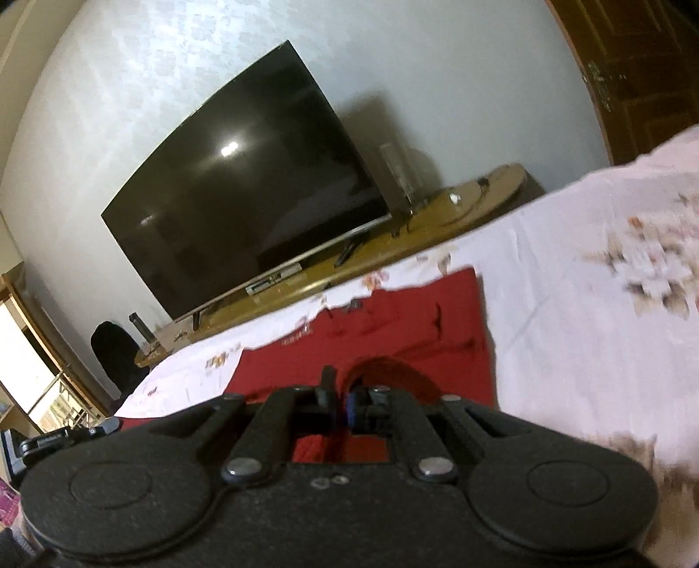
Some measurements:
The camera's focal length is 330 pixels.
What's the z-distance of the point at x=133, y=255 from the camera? 131.2 cm
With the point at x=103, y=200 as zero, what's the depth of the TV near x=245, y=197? -39.1 cm
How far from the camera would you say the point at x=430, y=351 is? 37.7 cm
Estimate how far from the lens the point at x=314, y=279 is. 110.0 cm
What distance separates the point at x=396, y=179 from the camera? 109.4 cm
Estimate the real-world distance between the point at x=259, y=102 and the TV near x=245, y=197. 34.3 cm
